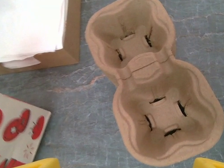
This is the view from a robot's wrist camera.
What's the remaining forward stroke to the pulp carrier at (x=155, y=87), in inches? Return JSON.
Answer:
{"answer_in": 4.9}
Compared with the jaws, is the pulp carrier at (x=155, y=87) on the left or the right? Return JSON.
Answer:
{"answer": "right"}
